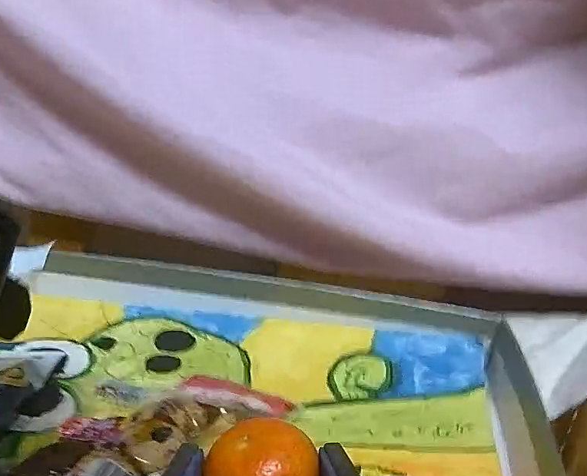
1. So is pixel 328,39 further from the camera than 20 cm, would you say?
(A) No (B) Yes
(B) Yes
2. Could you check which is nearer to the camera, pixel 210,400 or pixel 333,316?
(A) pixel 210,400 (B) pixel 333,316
(A) pixel 210,400
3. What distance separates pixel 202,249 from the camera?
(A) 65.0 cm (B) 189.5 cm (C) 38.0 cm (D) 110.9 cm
(C) 38.0 cm
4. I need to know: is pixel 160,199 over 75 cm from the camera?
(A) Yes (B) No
(B) No
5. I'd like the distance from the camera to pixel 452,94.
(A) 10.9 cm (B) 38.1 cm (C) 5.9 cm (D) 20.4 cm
(B) 38.1 cm
